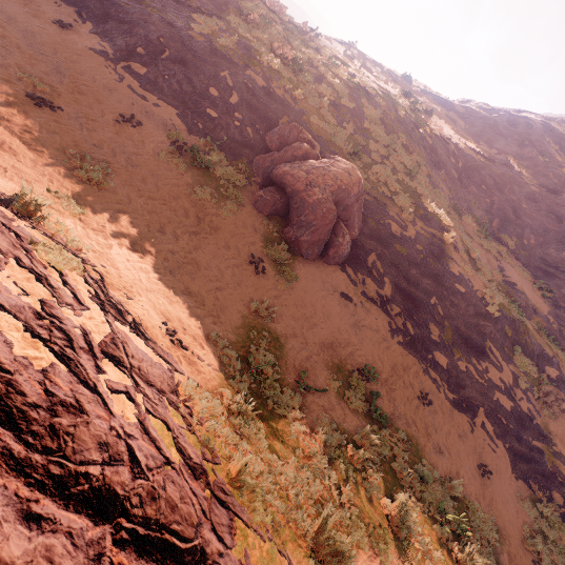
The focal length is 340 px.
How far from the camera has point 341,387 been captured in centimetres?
848

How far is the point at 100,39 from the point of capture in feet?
42.2

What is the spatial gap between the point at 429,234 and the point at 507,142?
21.9 m

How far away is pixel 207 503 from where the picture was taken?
307 cm

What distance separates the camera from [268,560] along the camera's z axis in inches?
133

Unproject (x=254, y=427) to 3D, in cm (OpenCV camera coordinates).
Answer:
(-45, 226, 514)

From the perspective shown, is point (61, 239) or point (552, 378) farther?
point (552, 378)

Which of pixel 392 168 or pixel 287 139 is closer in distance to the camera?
pixel 287 139

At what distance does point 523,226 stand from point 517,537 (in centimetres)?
2034

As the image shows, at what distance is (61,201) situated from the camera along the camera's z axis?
20.4 ft

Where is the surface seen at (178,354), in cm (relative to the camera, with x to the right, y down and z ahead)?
(-161, 111, 509)

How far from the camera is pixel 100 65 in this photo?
11.7 metres

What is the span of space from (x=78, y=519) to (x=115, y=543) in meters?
0.29

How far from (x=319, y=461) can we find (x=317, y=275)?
6.43 metres

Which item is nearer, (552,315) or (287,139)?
(287,139)

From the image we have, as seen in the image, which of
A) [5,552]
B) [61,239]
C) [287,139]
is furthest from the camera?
[287,139]

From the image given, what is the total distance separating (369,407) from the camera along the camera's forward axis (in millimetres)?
8606

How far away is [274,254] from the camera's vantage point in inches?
415

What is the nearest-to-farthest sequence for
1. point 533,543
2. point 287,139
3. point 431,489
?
point 431,489 → point 533,543 → point 287,139

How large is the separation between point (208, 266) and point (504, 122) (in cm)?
3552

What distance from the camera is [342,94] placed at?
733 inches

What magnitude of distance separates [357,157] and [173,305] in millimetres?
12984

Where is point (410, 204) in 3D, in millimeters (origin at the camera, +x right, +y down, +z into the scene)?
(5965, -3604, 16081)
